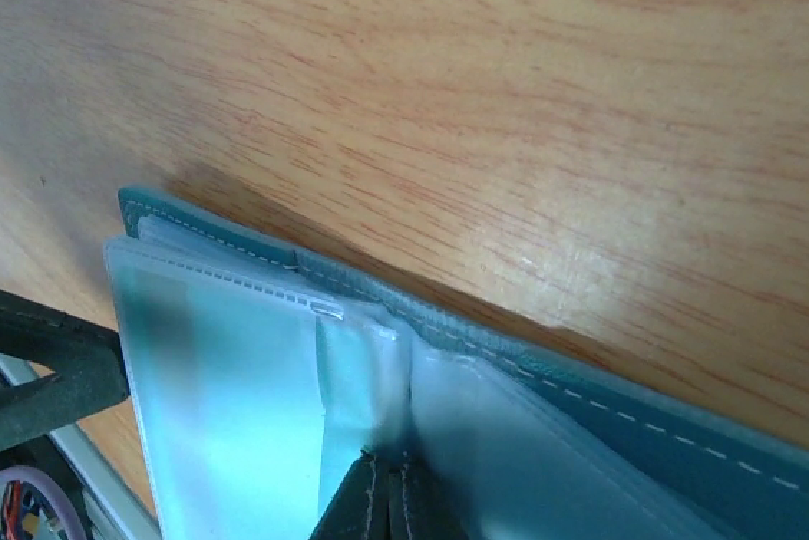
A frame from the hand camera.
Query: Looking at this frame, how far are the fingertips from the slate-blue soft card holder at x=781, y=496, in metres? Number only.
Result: 0.057
